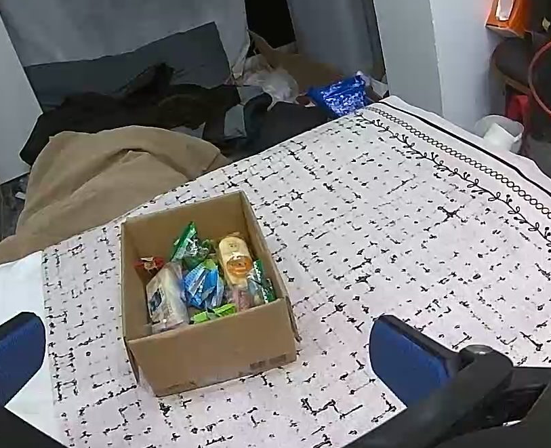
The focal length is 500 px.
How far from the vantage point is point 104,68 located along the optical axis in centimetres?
201.5

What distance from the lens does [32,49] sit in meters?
1.880

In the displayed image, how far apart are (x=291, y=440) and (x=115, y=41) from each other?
2010 mm

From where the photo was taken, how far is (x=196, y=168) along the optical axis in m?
1.232

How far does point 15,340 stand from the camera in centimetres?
10.4

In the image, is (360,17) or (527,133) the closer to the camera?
(527,133)

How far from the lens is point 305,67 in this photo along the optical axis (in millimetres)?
1993

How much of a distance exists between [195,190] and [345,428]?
49.4 centimetres

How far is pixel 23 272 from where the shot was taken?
0.728 metres

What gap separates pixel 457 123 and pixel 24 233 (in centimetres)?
105.7

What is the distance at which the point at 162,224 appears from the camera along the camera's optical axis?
1.993 ft

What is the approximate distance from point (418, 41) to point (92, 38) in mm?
1459

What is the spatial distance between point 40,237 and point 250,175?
43.4cm

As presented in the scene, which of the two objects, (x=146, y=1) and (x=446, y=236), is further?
(x=146, y=1)

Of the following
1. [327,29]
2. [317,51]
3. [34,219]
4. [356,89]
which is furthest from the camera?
[317,51]

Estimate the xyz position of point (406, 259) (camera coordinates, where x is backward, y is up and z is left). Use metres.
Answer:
(-0.581, -0.042, -0.155)

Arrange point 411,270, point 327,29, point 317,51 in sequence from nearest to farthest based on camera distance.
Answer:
point 411,270 → point 327,29 → point 317,51

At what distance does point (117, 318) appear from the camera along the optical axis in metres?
0.601

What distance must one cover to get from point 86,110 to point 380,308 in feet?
5.332

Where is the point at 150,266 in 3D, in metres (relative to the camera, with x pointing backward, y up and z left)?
(-0.599, -0.052, 0.150)

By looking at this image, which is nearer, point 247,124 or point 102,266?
point 102,266

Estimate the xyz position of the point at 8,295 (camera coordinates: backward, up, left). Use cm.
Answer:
(-68.4, -11.5, 40.1)

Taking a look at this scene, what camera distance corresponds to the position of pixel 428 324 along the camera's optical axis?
1.653ft
